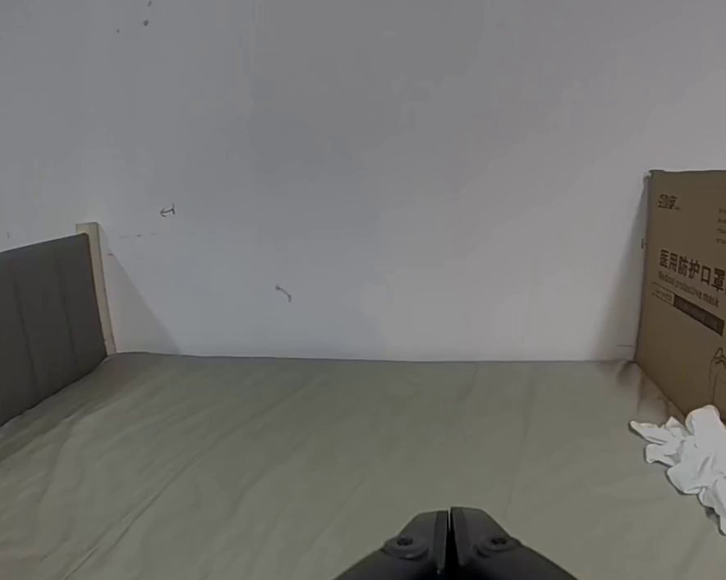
how far away is pixel [693, 386] from the camera in this shot
Answer:
Roughly 73.9 cm.
What is the distance between the camera and pixel [130, 442]?
Answer:
Roughly 78.7 cm.
Would pixel [318, 102] be farther from the viewpoint than pixel [690, 426]? Answer yes or no.
Answer:
Yes.
From where this photo was taken, how far away is pixel [422, 98]?
Answer:
Roughly 104.2 cm.
How far into the scene is pixel [109, 359], counting from the camera?
Answer:
Roughly 124.7 cm.
Estimate how far pixel [693, 386] lies from pixel [419, 553] in the physical scene.
Answer:
Roughly 92.0 cm.
